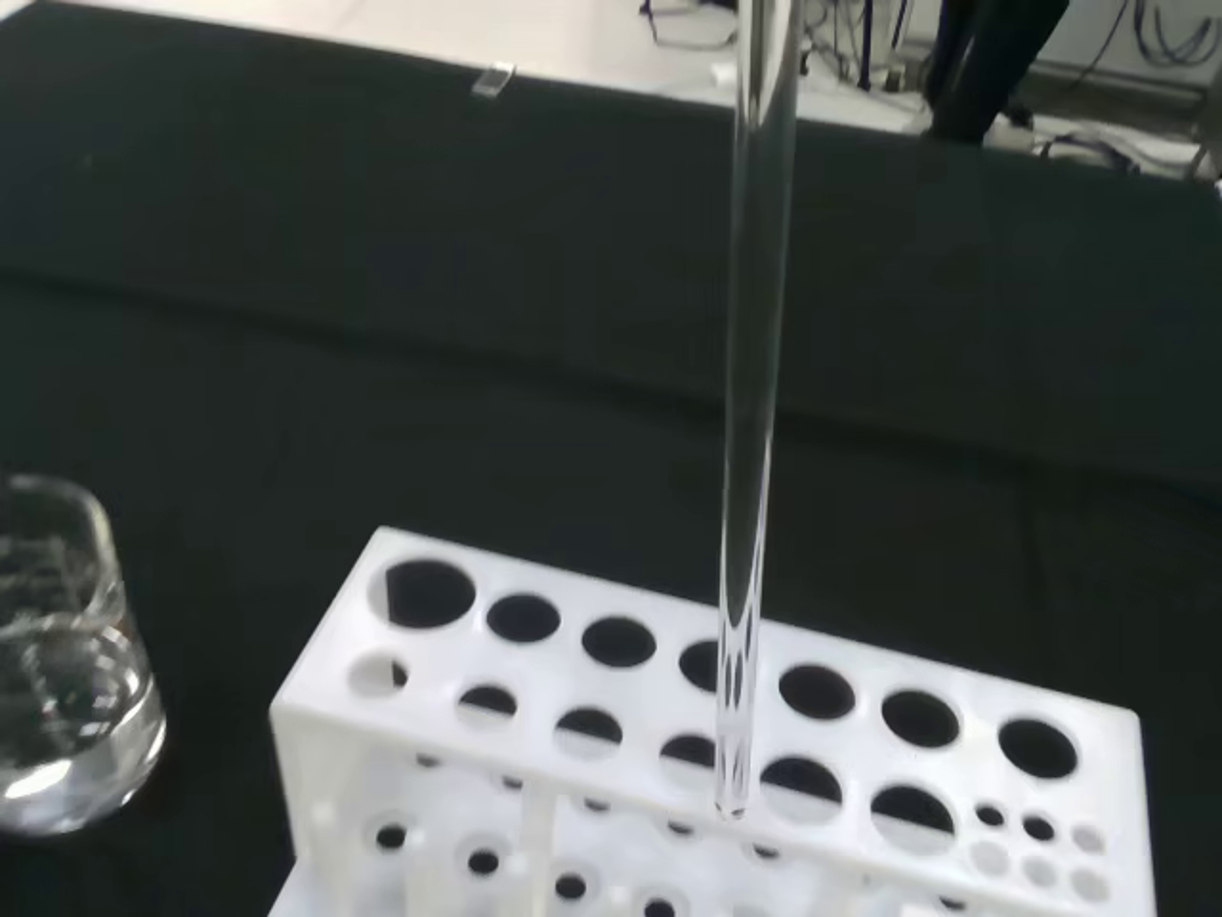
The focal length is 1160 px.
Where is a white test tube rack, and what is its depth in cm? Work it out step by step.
Location: (575, 763)
Edge pixels: (272, 722), (1138, 722)
Size in the image = 1138 - 272 = 866 px
Real size: about 23.5 cm
Depth = focal length * real size / size in the image = 1160 * 23.5 / 866 = 31.5 cm
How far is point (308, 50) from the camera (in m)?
0.823
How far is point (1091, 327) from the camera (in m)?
0.630
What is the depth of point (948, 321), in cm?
62.2
